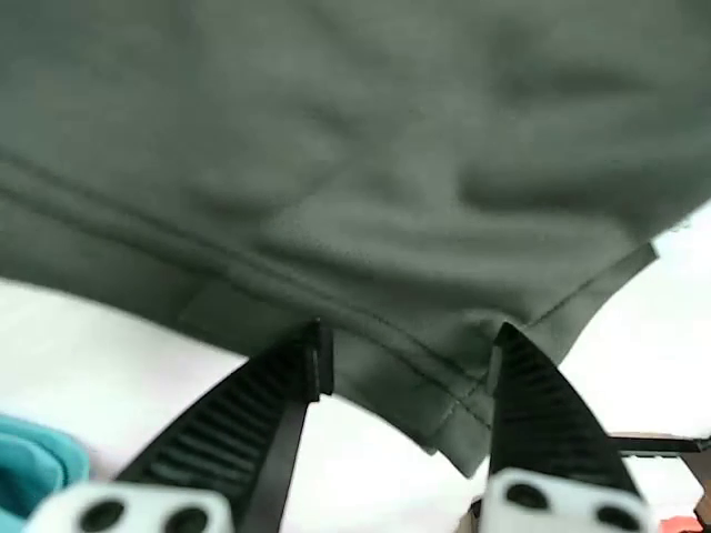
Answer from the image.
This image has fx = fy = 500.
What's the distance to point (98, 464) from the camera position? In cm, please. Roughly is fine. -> About 16 centimeters
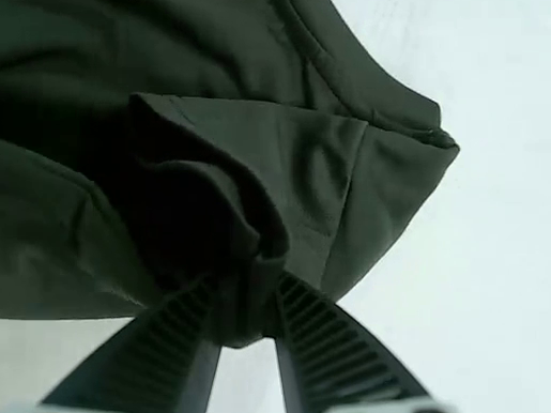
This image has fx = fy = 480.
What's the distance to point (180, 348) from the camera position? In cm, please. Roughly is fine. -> About 10 centimeters
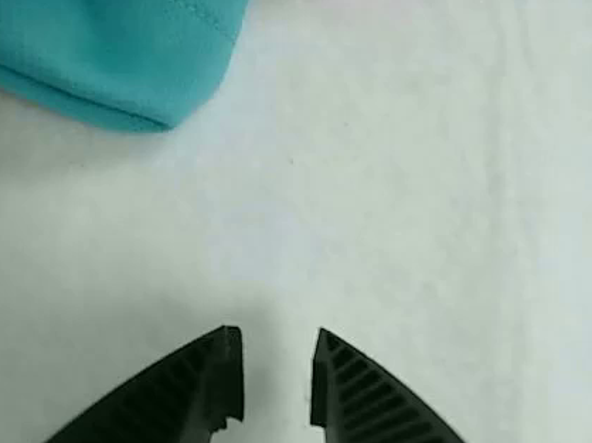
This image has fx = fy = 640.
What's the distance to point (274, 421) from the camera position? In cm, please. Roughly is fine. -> About 13 centimeters
